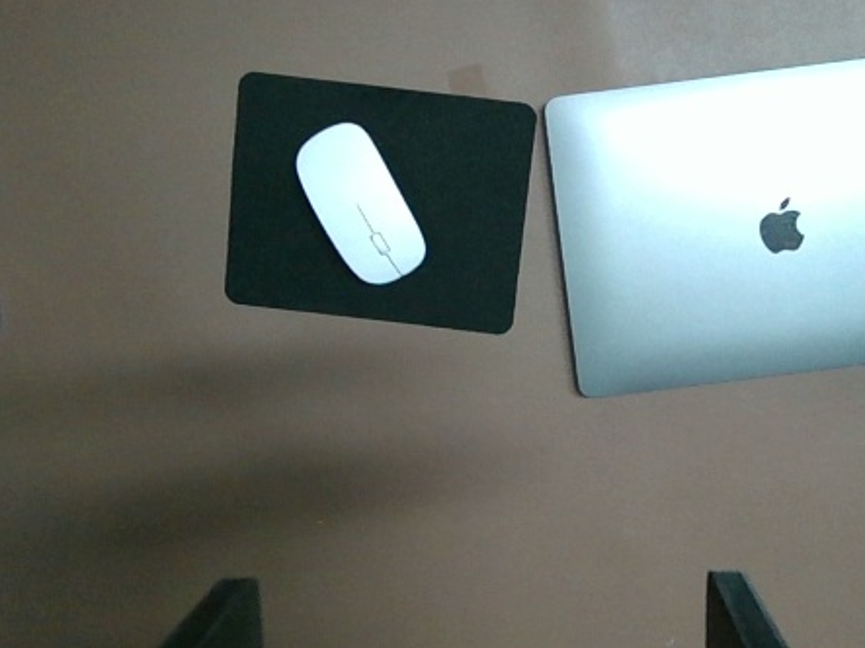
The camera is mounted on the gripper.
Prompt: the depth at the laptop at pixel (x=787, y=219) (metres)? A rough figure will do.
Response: The depth is 0.52 metres.

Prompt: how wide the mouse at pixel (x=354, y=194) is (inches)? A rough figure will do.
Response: About 2 inches, judging by the image.

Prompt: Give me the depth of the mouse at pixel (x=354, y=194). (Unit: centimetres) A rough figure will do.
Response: About 51 centimetres.

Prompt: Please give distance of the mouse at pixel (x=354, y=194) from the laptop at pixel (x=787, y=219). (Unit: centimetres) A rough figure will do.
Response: It's about 30 centimetres.

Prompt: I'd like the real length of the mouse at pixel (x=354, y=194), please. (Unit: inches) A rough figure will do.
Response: That's around 4 inches.

